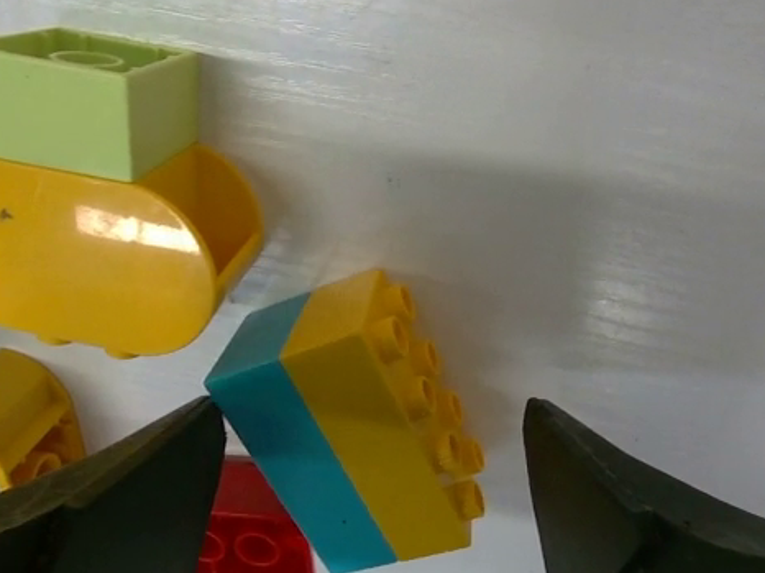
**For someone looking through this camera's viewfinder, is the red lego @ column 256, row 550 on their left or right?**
left

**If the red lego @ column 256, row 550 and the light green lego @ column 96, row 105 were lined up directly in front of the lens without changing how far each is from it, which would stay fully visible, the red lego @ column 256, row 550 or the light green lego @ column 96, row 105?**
the light green lego

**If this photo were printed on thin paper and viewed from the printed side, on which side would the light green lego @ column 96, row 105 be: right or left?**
left

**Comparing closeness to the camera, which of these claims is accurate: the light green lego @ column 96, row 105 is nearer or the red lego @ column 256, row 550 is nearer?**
the light green lego is nearer

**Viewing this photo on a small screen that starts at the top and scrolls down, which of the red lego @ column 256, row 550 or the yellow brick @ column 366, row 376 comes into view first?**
the yellow brick

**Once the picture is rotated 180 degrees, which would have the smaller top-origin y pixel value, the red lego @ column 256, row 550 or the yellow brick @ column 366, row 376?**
the red lego

